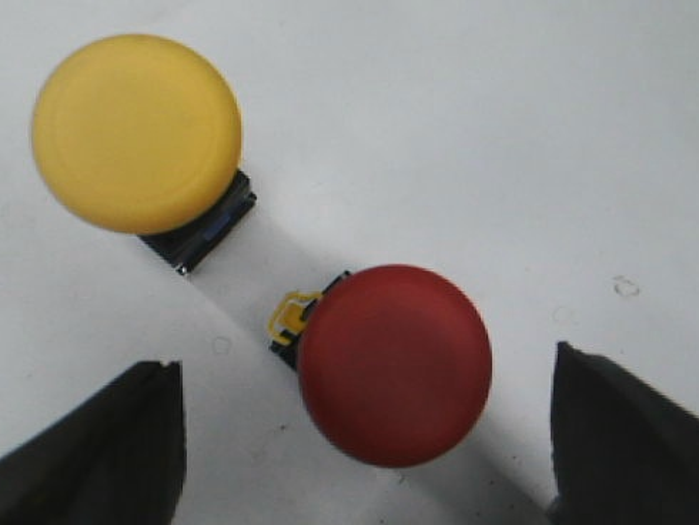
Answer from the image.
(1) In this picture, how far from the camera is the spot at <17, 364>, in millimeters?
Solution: About 196 mm from the camera.
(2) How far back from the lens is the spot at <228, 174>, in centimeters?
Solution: Looks like 13.7 cm.
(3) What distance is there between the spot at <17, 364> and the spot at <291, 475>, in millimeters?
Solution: The distance is about 82 mm.
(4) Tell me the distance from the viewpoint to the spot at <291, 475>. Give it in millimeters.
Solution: Approximately 204 mm.
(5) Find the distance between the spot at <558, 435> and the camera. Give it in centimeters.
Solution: That's 11.9 cm.
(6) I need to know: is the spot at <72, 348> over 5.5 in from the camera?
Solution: Yes.
